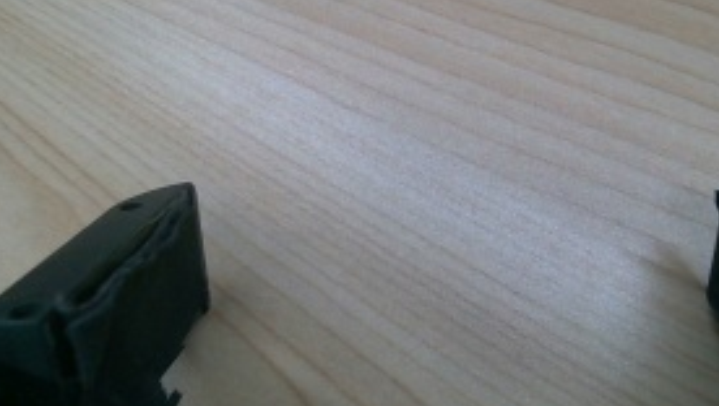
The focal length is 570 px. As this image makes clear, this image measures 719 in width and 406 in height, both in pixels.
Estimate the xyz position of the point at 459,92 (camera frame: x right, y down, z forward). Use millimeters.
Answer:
(21, -23, 115)

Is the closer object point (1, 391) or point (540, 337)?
point (1, 391)

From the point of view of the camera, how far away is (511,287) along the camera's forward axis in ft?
0.322

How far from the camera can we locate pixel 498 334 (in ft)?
0.312

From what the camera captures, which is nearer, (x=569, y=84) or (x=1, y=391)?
(x=1, y=391)

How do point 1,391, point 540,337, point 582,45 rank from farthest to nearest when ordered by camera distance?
point 582,45 → point 540,337 → point 1,391

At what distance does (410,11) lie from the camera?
0.125m

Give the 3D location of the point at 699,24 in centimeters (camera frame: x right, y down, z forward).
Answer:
(7.6, -4.0, 11.7)

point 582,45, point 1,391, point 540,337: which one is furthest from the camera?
point 582,45

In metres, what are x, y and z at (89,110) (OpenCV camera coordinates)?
(-0.055, -0.019, 0.120)

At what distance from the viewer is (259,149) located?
11.3 cm

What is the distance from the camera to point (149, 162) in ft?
0.373

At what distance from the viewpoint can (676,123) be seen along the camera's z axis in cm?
10.8

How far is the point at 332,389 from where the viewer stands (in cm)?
9.4

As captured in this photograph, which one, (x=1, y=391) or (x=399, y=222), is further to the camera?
(x=399, y=222)

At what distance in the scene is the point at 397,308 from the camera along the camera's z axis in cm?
9.8

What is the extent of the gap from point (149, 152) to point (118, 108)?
1.4cm

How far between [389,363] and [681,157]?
0.068 metres

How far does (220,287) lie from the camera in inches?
4.03

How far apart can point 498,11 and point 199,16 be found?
6.8 cm

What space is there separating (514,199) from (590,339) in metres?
0.028

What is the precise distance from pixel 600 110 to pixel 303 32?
66mm

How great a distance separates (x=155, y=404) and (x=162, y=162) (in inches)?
2.09
